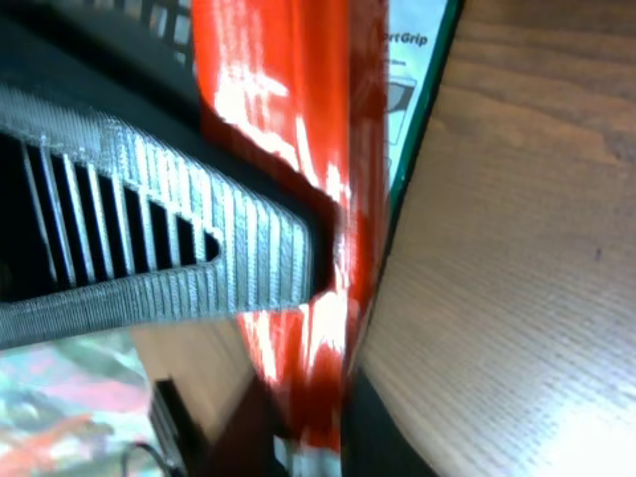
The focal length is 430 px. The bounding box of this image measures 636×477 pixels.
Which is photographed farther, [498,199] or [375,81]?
[498,199]

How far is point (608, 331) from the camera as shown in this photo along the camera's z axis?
0.18 metres

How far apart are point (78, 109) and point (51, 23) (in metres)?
0.04

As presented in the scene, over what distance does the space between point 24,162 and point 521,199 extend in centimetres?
20.0

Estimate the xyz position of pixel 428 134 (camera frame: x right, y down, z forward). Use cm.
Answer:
(6.4, -6.1, 25.3)

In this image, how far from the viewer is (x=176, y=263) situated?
2.70 inches

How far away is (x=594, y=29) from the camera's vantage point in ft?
0.61

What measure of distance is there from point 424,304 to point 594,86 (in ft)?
0.44

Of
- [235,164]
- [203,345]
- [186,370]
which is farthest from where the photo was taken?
[186,370]

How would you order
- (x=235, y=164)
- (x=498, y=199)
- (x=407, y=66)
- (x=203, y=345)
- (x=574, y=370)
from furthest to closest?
(x=203, y=345) > (x=407, y=66) > (x=498, y=199) > (x=574, y=370) > (x=235, y=164)

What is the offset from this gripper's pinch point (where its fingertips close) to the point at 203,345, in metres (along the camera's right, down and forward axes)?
(-0.129, 0.089, 0.399)

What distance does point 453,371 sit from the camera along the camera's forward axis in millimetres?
232

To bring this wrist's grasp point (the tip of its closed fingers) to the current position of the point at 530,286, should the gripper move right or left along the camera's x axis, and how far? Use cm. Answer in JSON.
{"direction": "right", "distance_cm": 10.2}

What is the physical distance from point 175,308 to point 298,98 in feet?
0.13

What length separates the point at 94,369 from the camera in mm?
913

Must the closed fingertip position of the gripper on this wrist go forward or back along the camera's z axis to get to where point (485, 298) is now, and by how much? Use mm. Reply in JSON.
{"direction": "forward", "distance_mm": 125}

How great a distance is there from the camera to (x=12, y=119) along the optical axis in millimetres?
62

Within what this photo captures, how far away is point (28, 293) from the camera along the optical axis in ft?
0.27

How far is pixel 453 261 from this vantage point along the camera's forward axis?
0.772 feet

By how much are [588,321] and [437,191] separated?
99mm

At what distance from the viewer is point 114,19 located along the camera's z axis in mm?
90

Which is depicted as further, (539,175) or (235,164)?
(539,175)

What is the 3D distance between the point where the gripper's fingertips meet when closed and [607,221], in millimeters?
154

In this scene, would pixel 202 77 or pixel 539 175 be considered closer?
pixel 202 77

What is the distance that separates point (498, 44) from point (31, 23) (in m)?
0.21

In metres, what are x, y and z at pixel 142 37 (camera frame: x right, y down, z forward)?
(-0.037, -0.042, 0.089)

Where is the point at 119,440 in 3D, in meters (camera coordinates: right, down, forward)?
(-0.475, 0.485, 1.007)
